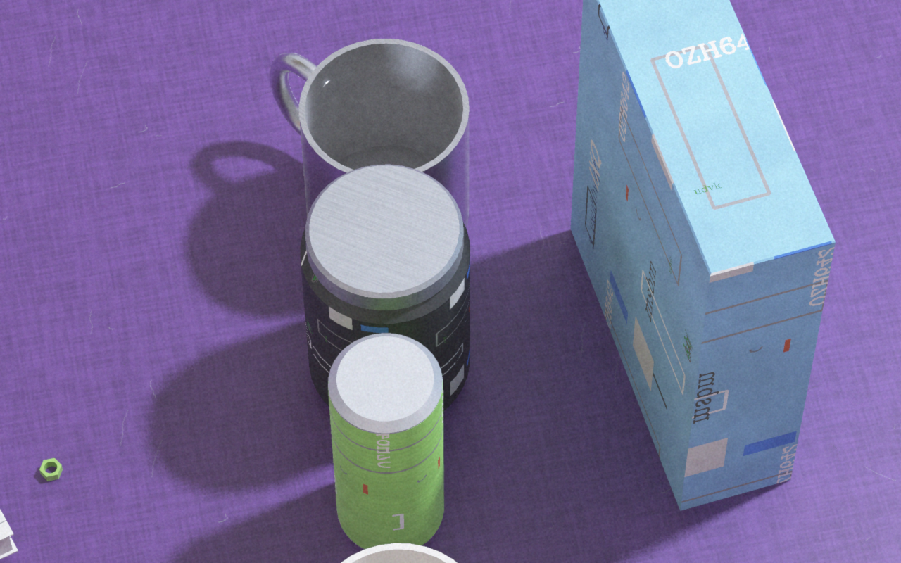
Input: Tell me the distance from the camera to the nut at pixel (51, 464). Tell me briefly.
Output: Estimated at 5.3 feet.
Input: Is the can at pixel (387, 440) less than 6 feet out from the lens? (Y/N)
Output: Y
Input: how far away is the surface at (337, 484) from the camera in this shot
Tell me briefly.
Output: Depth: 5.1 feet.
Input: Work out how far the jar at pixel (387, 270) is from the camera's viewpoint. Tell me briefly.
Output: That's 4.9 feet.
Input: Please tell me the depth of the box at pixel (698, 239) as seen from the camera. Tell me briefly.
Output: It's 4.6 feet away.
